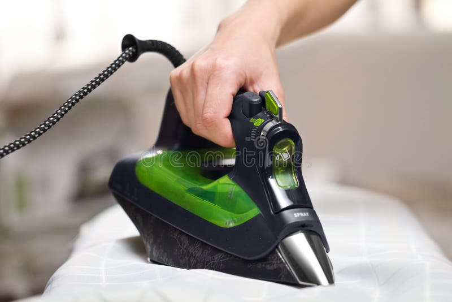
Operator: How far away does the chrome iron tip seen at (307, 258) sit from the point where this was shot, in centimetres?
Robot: 71.8
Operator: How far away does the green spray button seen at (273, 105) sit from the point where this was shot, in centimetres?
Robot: 77.1
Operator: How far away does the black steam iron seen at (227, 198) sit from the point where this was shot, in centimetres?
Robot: 77.9
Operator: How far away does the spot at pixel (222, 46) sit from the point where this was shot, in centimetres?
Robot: 86.4
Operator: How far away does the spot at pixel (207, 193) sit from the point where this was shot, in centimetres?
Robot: 80.1
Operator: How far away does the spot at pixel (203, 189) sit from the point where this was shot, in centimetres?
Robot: 80.9
